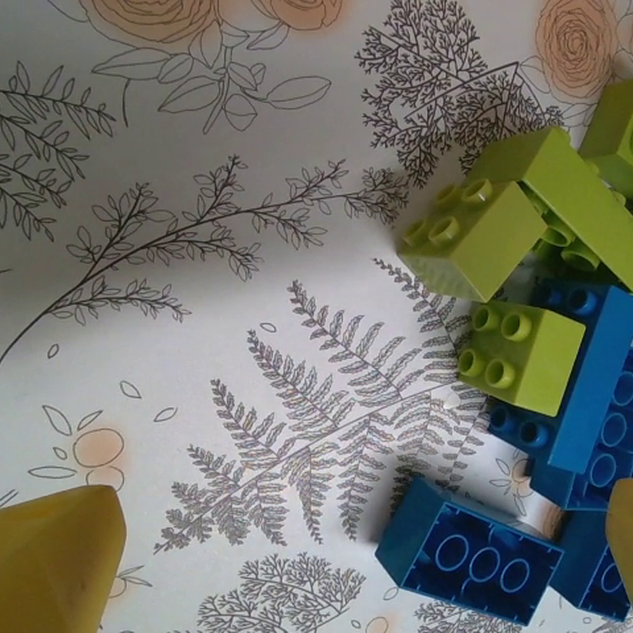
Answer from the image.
How should the gripper move sideways to get away from the blue bricks at (588, 396): to the left or to the right?
(A) right (B) left
Answer: B
As pictured, are the gripper fingers to the left or the right of the lime green bricks at (549, 218)?
(A) left (B) right
Answer: A
In the image, should the lime green bricks at (549, 218) move up or down to reach the blue bricks at (588, 396)?
(A) up (B) down
Answer: B
Moving the gripper 5 cm ahead, are its fingertips left short of the lime green bricks at (549, 218)?
(A) Yes (B) No
Answer: A
